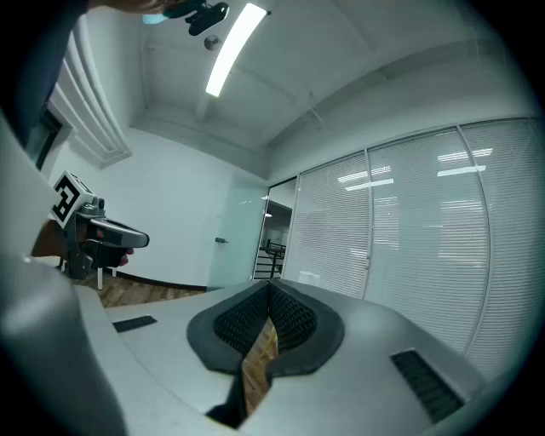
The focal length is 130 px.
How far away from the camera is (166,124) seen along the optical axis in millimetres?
1863

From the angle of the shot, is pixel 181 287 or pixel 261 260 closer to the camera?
pixel 181 287

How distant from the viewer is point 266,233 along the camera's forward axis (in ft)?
11.750

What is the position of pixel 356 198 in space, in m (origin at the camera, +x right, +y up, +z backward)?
(0.989, 0.195, -1.364)

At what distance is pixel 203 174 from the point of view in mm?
2287

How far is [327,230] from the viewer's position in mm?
1579

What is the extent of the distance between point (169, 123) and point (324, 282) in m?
3.912

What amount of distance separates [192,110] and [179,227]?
2548 millimetres

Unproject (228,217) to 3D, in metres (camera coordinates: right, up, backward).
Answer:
(-0.887, -0.046, -2.496)

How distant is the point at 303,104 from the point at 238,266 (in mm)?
3362

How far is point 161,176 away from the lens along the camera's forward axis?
72.66 inches

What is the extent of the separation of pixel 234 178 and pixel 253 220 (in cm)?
98.7

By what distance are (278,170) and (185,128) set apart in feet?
7.424

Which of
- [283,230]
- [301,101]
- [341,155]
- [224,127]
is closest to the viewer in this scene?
[341,155]

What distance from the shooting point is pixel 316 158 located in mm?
2013

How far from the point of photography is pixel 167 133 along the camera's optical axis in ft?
6.190

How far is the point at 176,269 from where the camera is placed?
190.7 cm

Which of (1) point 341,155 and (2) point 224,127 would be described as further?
(2) point 224,127

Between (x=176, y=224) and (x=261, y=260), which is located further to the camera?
(x=261, y=260)

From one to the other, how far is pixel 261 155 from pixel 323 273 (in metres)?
2.907

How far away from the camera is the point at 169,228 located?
191.1cm

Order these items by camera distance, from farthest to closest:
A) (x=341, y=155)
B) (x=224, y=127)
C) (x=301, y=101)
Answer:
(x=224, y=127) > (x=301, y=101) > (x=341, y=155)

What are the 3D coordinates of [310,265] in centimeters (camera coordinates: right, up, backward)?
(50.3, -67.2, -162.7)
